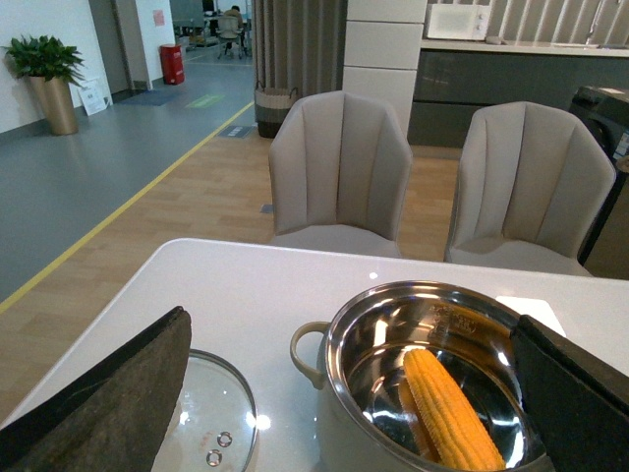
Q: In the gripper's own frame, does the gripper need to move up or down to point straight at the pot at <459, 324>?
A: down
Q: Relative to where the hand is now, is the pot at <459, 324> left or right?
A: right
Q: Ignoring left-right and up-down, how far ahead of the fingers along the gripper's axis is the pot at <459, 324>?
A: about 0.275 m
